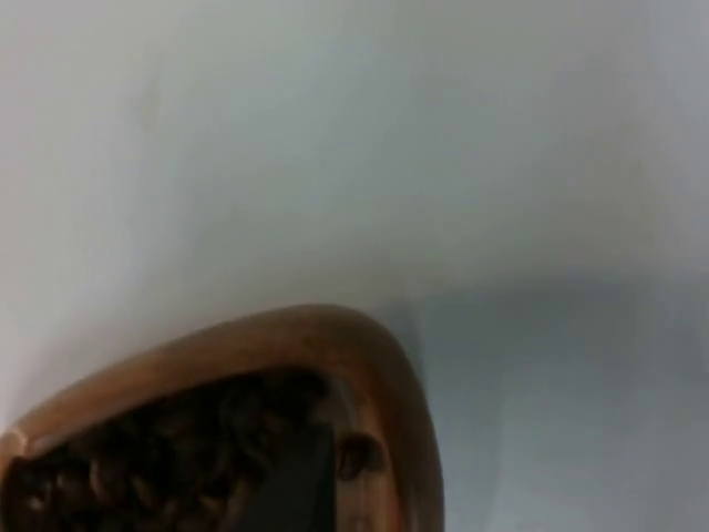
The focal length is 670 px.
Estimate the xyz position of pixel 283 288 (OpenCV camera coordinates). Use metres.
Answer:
(-0.016, 0.001, 0.149)

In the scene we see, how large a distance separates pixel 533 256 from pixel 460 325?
0.070ft

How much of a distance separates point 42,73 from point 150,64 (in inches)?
0.96

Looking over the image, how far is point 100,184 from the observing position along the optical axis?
0.494 feet

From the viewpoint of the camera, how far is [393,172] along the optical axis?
0.476ft

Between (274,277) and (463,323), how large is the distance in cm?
4.3

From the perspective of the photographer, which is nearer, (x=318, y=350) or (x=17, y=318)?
(x=318, y=350)

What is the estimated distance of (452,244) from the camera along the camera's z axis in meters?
0.145

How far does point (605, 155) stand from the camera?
141mm

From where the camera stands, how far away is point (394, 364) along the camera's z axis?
14.0 centimetres

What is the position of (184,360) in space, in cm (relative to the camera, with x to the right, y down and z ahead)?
(-3.3, 1.5, 13.0)

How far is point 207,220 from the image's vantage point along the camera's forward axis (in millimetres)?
149

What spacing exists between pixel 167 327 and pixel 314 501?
2.96 inches

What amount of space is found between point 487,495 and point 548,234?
58 millimetres

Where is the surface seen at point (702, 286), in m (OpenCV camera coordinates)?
(0.073, 0.000, 0.141)

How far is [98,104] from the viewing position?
14.9 centimetres

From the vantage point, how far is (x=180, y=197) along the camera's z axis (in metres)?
0.149

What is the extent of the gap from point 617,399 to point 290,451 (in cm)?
7.7

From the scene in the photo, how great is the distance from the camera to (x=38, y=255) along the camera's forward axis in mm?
153
